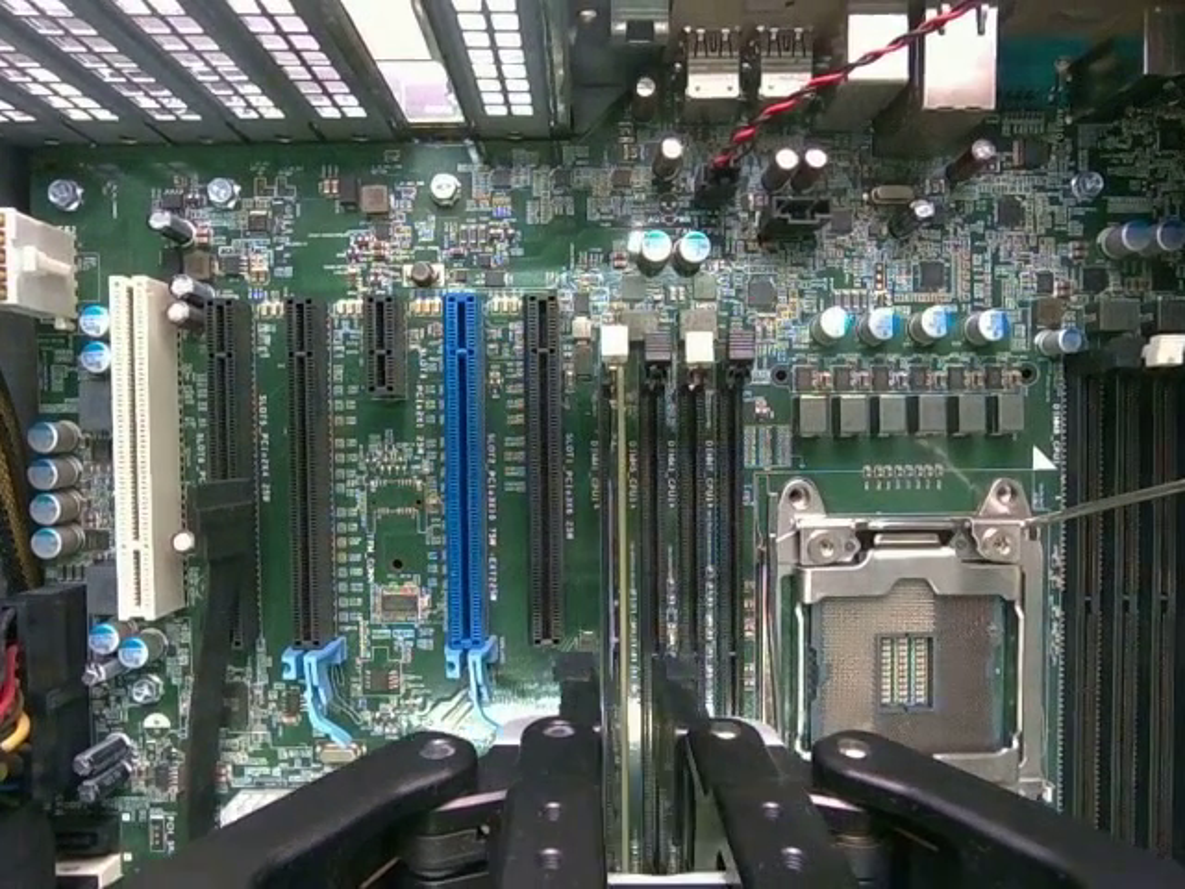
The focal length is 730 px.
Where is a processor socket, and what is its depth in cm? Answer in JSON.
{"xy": [906, 649], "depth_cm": 19.4}
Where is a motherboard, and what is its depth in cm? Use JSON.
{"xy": [410, 276], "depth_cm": 19.2}
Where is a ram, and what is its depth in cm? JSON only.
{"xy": [624, 556], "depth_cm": 19.3}
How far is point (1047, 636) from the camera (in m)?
0.20
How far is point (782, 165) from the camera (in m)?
0.18
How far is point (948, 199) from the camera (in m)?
0.19
